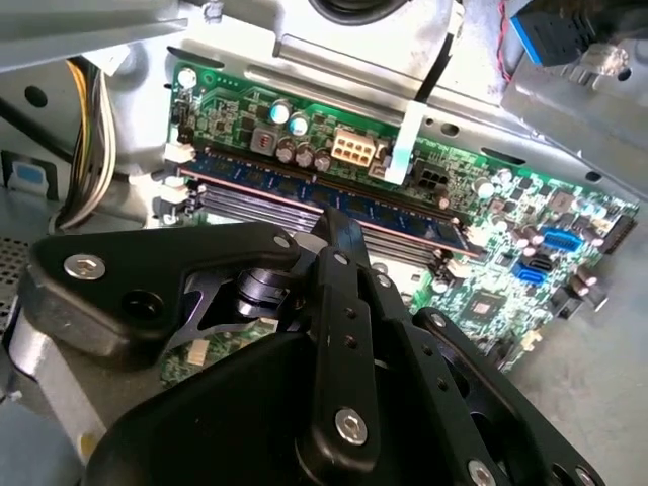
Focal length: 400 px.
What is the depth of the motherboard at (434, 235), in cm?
21.1
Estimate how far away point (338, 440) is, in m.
0.06
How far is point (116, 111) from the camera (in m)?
0.19
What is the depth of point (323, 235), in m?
0.14
